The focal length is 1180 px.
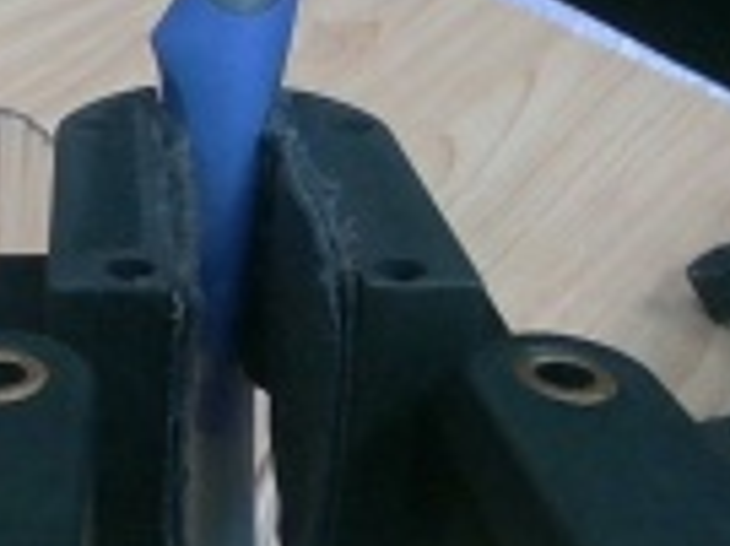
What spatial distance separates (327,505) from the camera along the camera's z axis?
0.279 ft

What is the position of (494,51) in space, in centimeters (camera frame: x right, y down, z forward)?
(5.1, -9.2, 50.0)

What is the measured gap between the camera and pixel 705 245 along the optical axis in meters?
0.436

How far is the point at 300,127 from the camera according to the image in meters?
0.102

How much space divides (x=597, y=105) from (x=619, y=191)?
53 mm

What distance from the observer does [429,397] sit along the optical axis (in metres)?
0.083

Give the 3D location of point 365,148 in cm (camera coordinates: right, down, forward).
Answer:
(0.0, -1.0, 10.0)

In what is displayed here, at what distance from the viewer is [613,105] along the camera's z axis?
489 millimetres

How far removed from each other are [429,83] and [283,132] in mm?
383

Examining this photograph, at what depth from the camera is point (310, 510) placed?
3.39 inches

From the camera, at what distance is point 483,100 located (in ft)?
1.560

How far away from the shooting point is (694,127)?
0.489 metres

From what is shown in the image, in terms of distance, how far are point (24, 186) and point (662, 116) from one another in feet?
1.035

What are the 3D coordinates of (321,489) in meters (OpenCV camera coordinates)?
(-0.003, 0.015, 0.085)

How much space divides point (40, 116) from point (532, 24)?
8.74 inches

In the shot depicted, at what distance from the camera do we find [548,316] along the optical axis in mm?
394
